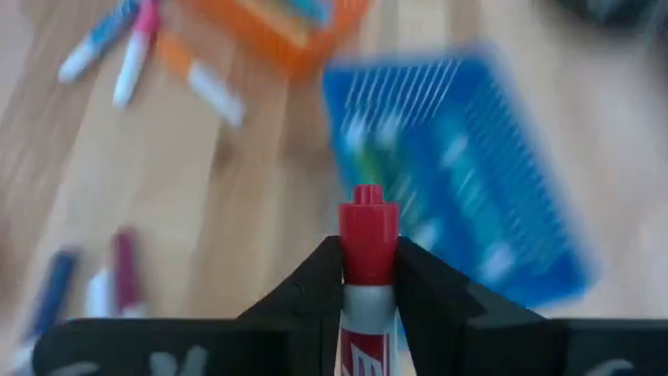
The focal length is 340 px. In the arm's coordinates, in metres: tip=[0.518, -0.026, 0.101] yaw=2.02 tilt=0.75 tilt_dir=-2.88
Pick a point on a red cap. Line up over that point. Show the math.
Red cap: at (367, 226)
Going straight down, the gripper lands at: (369, 248)
Gap right in the image ≈ -0.005 m
Gap up in the image ≈ 0.002 m
Image right, in the arm's axes = (cos(yaw), sin(yaw)) = (cos(2.02), sin(2.02)) = (-0.434, 0.901)
Image up, in the arm's axes = (-sin(yaw), cos(yaw)) = (-0.901, -0.434)
Move = gap right · image right + gap up · image up = -0.005 · (-0.434, 0.901) + 0.002 · (-0.901, -0.434) = (0.000, -0.005) m
New position = tip + move = (0.518, -0.026) + (0.000, -0.005) = (0.518, -0.031) m
Distance to move = √(0.000² + (-0.005)²) = 0.005 m
Already lined up (within 0.02 m)? 0.005 < 0.02, so yes
